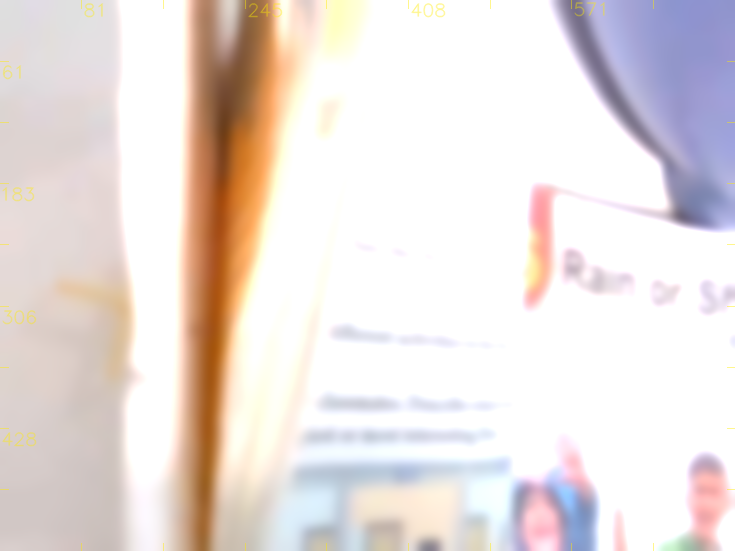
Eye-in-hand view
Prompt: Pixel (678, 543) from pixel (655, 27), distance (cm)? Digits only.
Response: 14.2

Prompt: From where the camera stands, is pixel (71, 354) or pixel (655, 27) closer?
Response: pixel (71, 354)

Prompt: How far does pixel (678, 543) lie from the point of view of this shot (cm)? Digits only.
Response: 23.4

